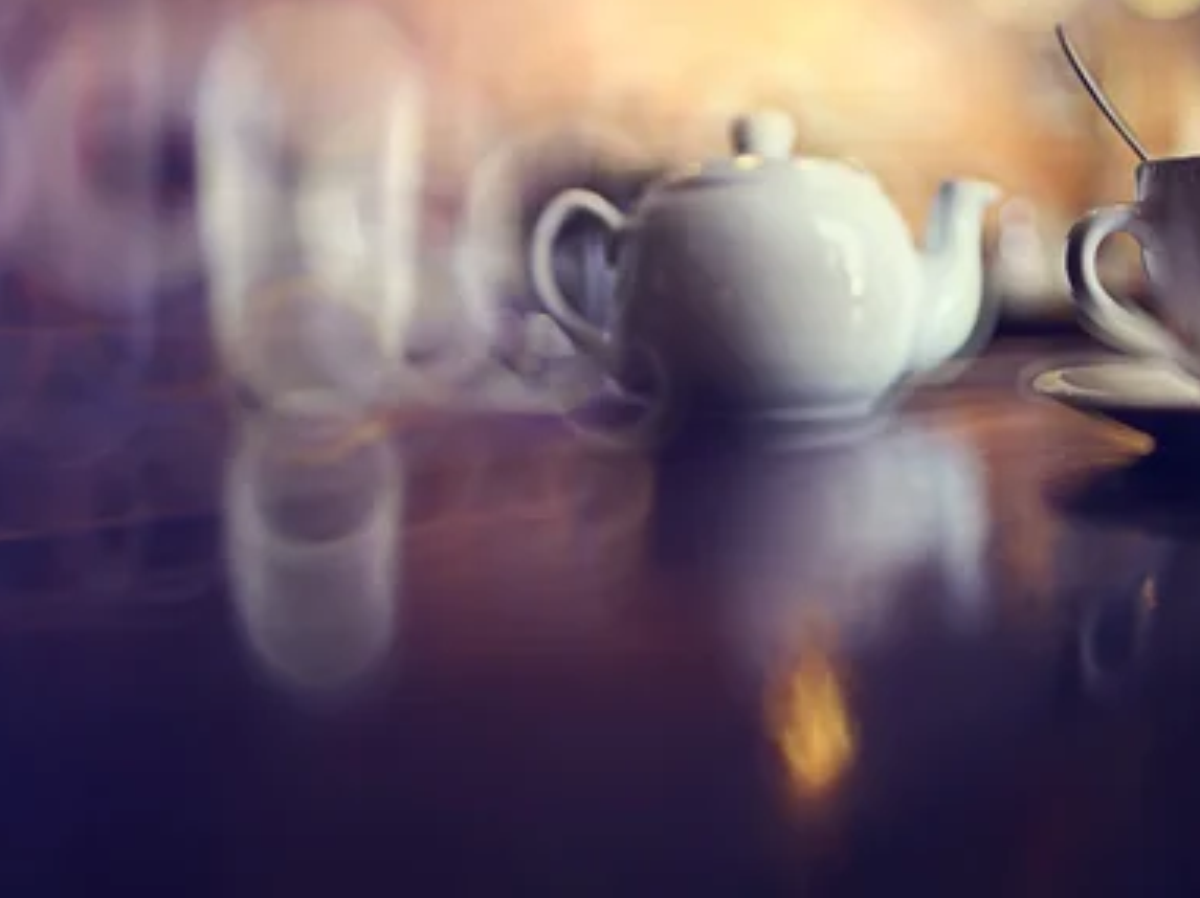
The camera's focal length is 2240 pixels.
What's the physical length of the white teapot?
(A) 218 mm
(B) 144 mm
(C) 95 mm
B
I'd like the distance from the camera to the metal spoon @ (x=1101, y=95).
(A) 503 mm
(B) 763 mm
B
